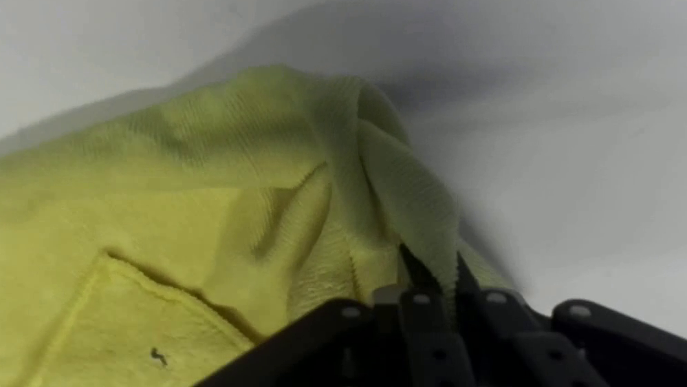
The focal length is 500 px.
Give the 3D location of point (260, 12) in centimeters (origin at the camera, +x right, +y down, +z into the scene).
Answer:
(-3.3, -7.0, 19.9)

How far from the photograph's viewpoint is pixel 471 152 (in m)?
0.228

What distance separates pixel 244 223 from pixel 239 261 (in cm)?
1.6

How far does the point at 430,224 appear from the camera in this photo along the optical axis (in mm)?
153

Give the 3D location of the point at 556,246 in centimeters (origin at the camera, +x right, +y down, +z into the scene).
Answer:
(10.5, 2.6, 24.9)

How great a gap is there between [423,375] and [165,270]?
0.163 meters

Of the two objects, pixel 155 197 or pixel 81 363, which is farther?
pixel 81 363

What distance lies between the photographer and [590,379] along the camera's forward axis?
0.090 meters

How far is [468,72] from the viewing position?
0.706 feet

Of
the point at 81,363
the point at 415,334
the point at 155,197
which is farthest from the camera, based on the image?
the point at 81,363

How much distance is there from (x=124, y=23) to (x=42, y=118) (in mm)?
52

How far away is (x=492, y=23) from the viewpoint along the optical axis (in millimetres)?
209

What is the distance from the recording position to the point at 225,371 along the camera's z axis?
0.322 ft

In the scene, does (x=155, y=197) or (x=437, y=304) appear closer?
(x=437, y=304)

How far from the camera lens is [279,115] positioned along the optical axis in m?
0.196

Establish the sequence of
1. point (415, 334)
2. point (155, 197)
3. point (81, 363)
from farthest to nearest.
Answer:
point (81, 363)
point (155, 197)
point (415, 334)

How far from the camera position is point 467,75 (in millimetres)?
215

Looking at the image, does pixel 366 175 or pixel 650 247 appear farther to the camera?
pixel 650 247

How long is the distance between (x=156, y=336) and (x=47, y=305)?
0.050m

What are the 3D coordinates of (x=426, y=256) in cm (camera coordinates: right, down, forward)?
(2.5, 1.9, 15.1)

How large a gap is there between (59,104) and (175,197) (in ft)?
0.193

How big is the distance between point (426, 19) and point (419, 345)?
14.7 cm

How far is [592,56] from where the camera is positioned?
218 millimetres
